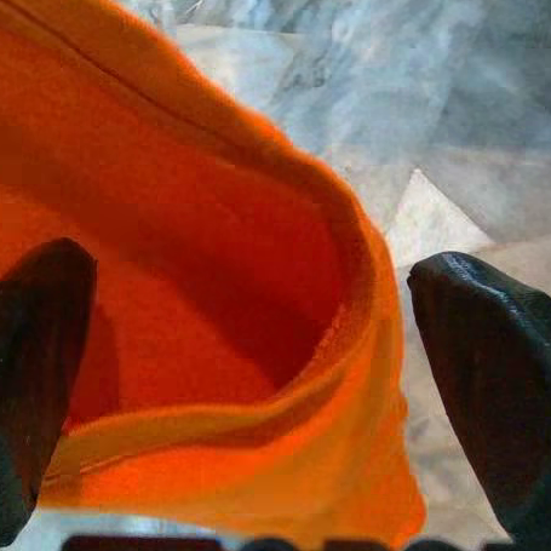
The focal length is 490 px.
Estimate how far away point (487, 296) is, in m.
0.076
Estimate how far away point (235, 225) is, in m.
0.105
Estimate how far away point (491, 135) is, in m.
0.730
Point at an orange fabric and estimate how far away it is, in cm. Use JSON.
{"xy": [26, 116], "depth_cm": 9.9}
